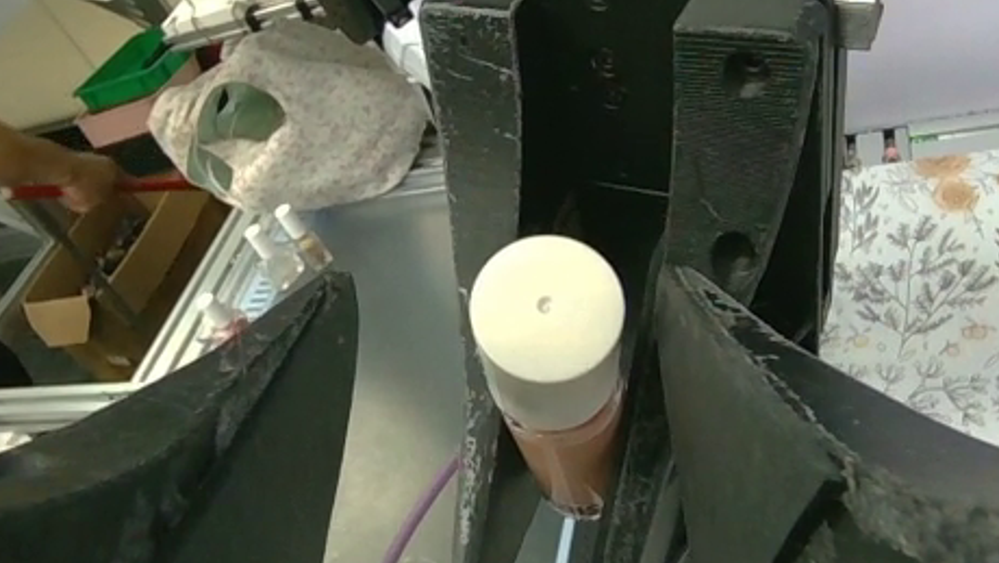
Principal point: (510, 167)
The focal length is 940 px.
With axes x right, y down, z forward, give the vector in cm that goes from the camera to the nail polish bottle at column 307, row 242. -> (-18.7, 6.9, 86.5)
